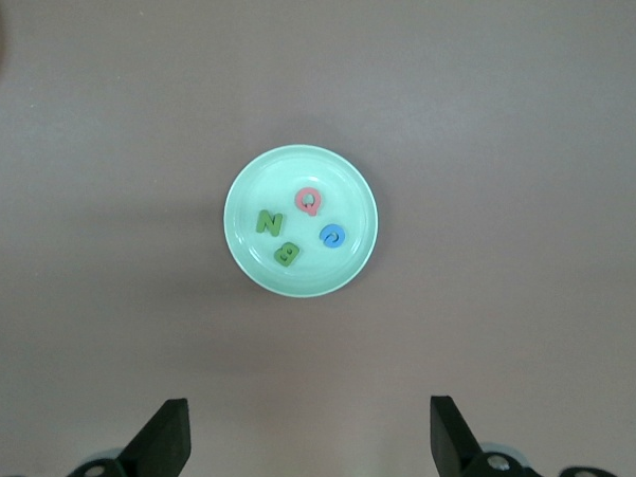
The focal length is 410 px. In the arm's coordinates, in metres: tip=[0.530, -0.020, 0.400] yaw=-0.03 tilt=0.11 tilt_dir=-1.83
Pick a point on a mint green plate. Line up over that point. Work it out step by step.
Mint green plate: pixel (314, 170)
Spot straight below the gripper: (332, 235)
Gap right in the picture ≈ -0.023 m
Gap up in the picture ≈ 0.084 m
Picture right, in the arm's axes = (cos(yaw), sin(yaw)) = (cos(-0.03), sin(-0.03)) = (1.000, -0.030)
Picture up, in the arm's axes = (-sin(yaw), cos(yaw)) = (0.030, 1.000)
Move = gap right * picture right + gap up * picture up = -0.023 * (1.000, -0.030) + 0.084 * (0.030, 1.000) = (-0.020, 0.085) m
New position = tip + move = (0.530, -0.020) + (-0.020, 0.085) = (0.510, 0.065) m
Distance to move = sqrt((-0.020)^2 + 0.085^2) = 0.087 m
Already lined up (within 0.02 m)? 0.087 >= 0.02, so no
